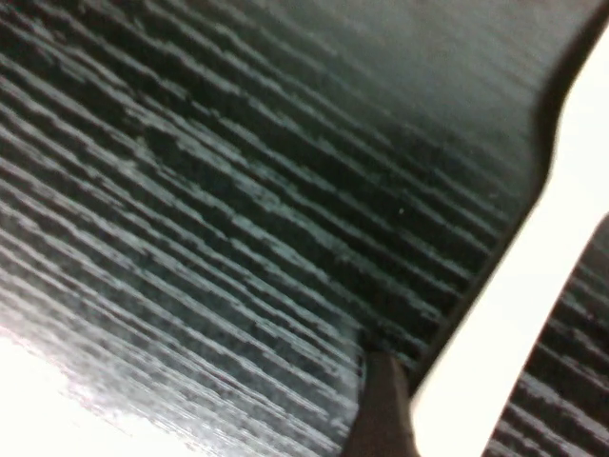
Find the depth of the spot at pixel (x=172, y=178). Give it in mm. Around 121 mm.
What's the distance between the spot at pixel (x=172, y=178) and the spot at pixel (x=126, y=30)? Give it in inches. It comes to 1.2 in.
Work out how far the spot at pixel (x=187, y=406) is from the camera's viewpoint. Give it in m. 0.129 m.
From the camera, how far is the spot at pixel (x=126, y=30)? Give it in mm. It's 117 mm away.
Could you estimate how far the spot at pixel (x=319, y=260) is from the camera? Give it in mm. 125 mm.
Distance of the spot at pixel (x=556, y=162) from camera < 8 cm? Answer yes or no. no
